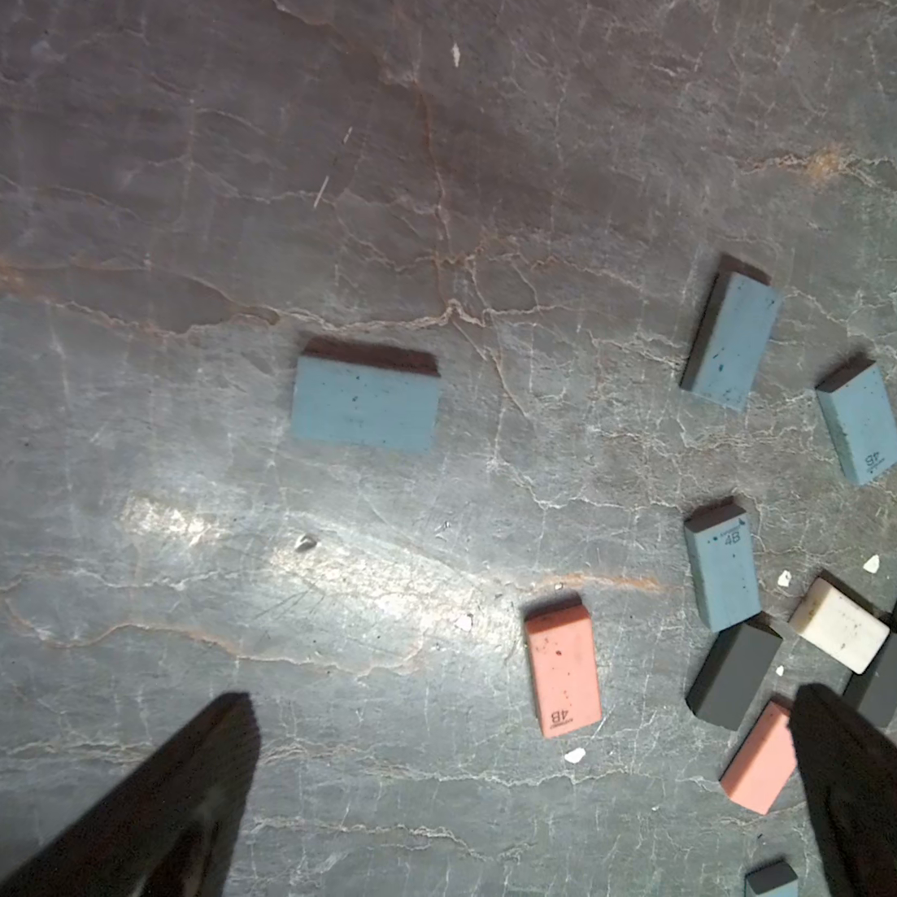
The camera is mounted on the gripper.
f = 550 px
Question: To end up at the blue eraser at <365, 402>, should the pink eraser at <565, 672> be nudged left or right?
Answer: left

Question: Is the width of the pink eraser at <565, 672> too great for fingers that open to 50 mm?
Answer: no

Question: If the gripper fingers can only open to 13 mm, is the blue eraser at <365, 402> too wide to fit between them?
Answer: yes

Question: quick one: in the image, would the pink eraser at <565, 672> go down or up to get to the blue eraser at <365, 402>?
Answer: up

